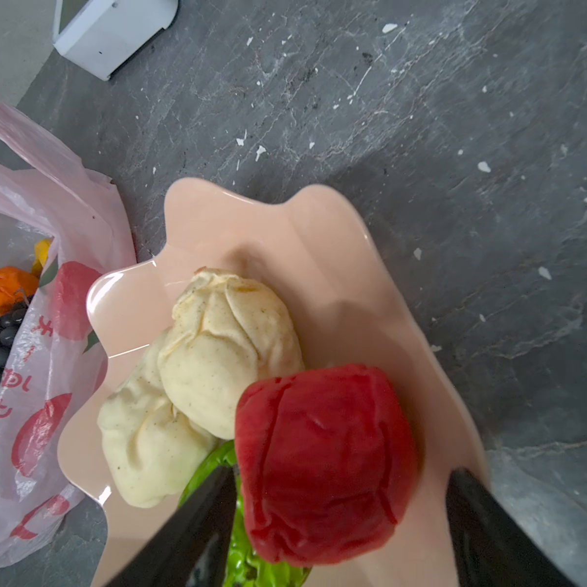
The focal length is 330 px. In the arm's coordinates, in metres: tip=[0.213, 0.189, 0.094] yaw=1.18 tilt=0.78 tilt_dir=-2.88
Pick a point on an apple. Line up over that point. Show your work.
Apple: pixel (324, 458)
Spot straight below the gripper: (354, 469)
Gap right in the image ~ -0.009 m
Gap up in the image ~ 0.003 m
Image right, in the arm's axes = (cos(yaw), sin(yaw)) = (cos(1.18), sin(1.18)) = (0.381, 0.925)
Image up, in the arm's axes = (-sin(yaw), cos(yaw)) = (-0.925, 0.381)
Move = gap right * image right + gap up * image up = -0.009 * (0.381, 0.925) + 0.003 * (-0.925, 0.381) = (-0.006, -0.007) m
New position = tip + move = (0.213, 0.189) + (-0.006, -0.007) = (0.207, 0.182) m
Length of the move = sqrt((-0.006)**2 + (-0.007)**2) = 0.009 m
Already lined up (within 0.02 m)? 0.009 < 0.02, so yes
